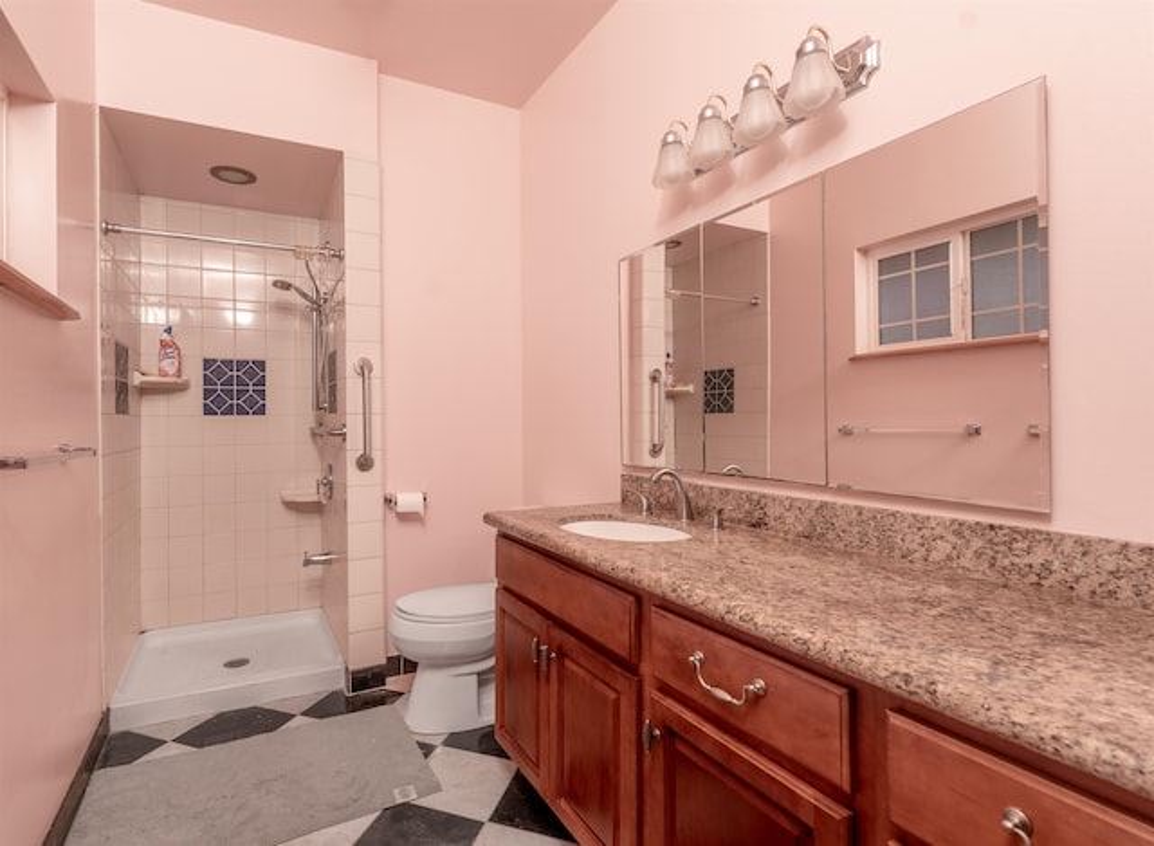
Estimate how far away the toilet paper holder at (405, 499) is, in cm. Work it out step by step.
Edges: (383, 500), (427, 499)
Physical size ≈ 18.7 cm
Size in pixels = √((427 − 383)² + (500 − 499)²) = 44 px
Focal length ≈ 590 px
Distance from the camera = focal length × physical size ÷ size in pixels = 590 × 18.7 ÷ 44 = 250.8 cm
